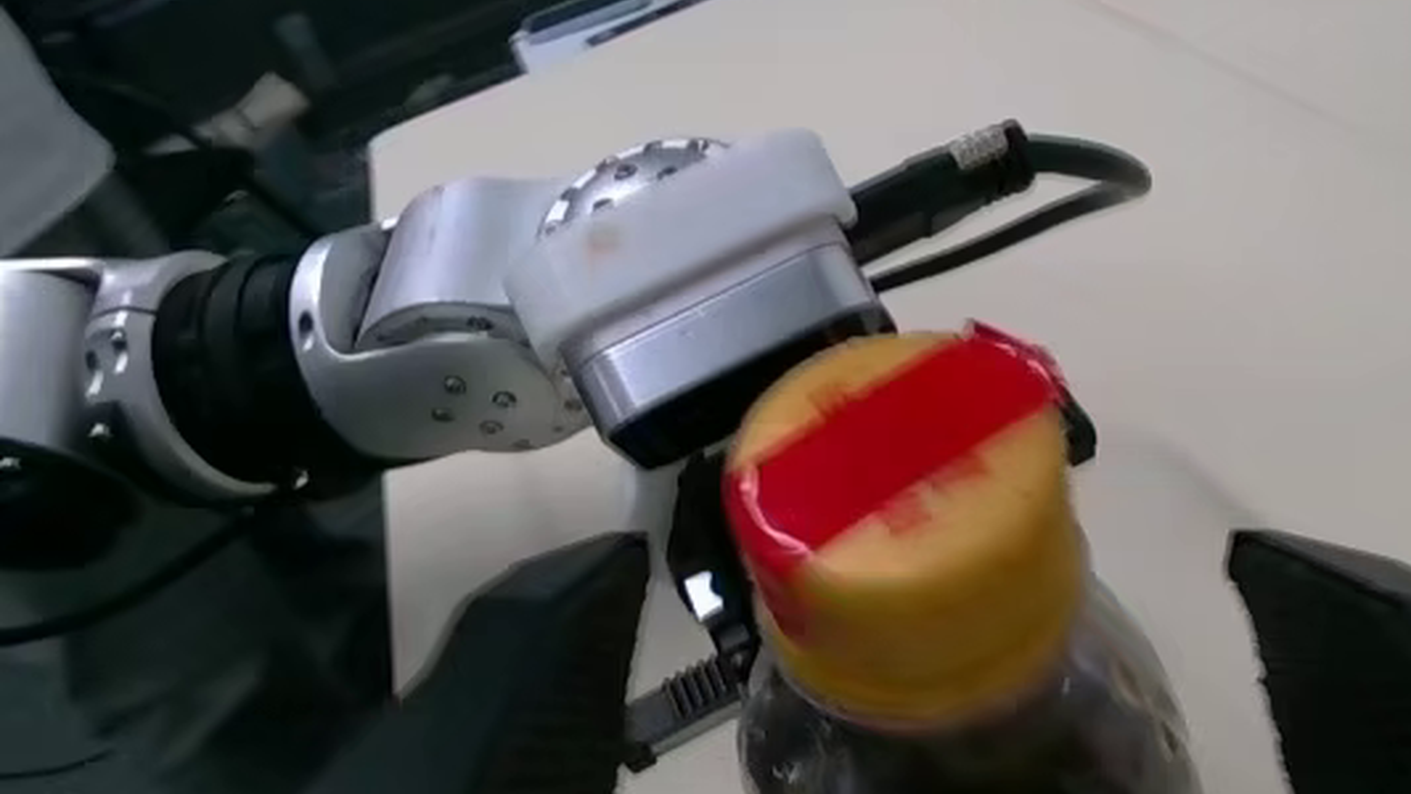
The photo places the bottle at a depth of 4.0 inches.
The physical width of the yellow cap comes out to 1.0 inches.
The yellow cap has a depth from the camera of 3.3 inches.
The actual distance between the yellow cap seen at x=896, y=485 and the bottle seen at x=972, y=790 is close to 1.4 inches.
